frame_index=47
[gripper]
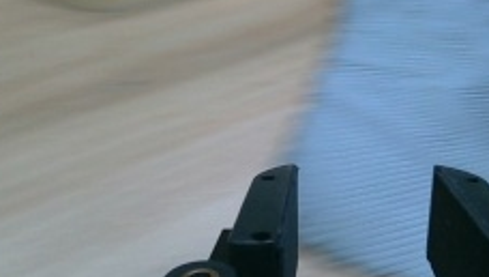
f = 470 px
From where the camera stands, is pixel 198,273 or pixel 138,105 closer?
pixel 198,273
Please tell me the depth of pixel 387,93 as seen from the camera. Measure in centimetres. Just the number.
20.7
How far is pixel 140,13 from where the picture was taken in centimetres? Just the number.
22.3
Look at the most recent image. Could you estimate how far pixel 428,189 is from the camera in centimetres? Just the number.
17.4
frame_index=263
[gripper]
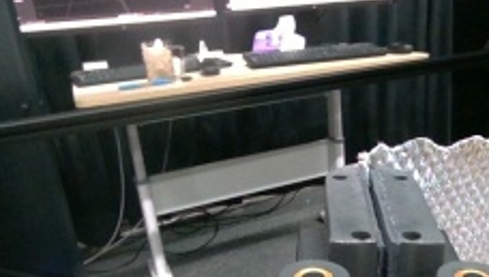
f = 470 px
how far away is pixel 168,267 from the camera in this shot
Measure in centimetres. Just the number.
166.2
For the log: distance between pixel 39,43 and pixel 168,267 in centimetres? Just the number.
90.5
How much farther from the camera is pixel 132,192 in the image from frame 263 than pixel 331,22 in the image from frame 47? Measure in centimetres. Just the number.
167.7
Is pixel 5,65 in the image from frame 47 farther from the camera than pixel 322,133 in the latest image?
No
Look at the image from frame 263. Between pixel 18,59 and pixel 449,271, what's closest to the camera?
pixel 449,271
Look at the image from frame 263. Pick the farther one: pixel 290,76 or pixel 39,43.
pixel 39,43
